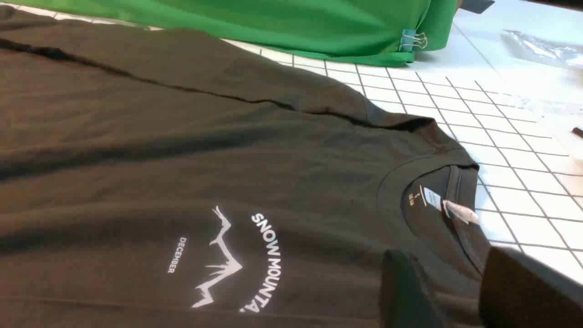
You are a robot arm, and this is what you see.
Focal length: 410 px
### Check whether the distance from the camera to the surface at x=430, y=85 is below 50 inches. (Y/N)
Y

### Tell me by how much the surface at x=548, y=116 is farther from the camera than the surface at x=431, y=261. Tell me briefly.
In this image, the surface at x=548, y=116 is behind the surface at x=431, y=261 by roughly 10.4 inches.

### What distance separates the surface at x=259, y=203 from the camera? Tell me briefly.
Along the camera's viewing axis, the surface at x=259, y=203 is 13.6 inches out.

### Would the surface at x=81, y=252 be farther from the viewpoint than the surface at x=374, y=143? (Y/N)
N

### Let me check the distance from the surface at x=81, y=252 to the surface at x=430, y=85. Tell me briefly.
Taking depth into account, the surface at x=81, y=252 and the surface at x=430, y=85 are 20.4 inches apart.

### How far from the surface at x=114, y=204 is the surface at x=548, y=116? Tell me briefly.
Between the surface at x=548, y=116 and the surface at x=114, y=204, the distance is 22.7 inches.

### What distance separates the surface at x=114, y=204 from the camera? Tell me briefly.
From the viewpoint of this photo, the surface at x=114, y=204 is 12.5 inches away.

